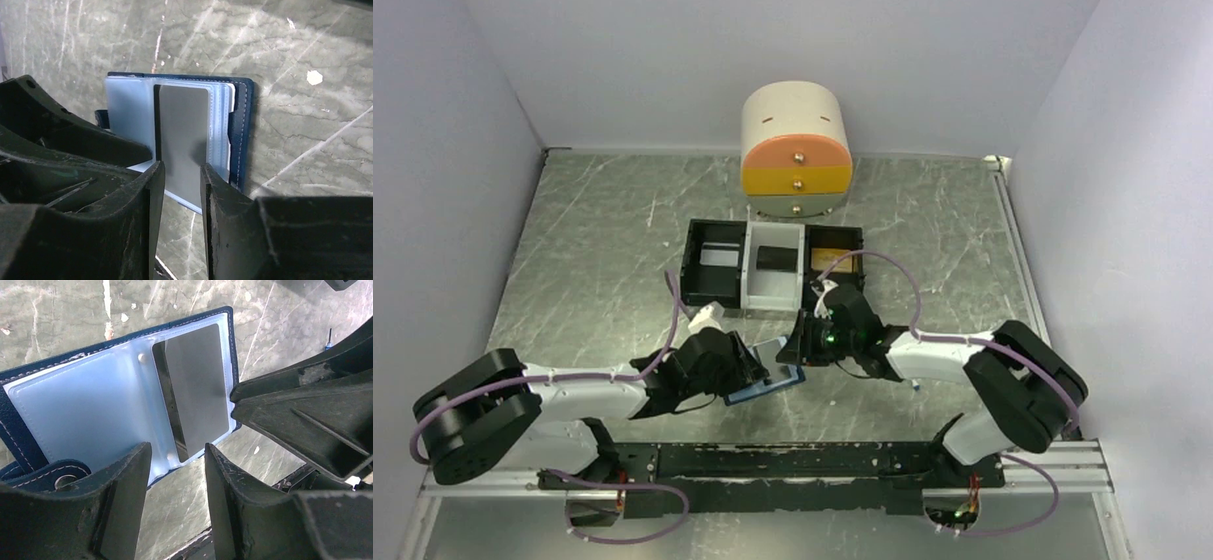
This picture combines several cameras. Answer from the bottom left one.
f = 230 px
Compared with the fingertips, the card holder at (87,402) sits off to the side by 5.2 cm left.
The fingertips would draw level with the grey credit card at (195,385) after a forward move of 3.6 cm.
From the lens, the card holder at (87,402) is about 11.8 cm away.
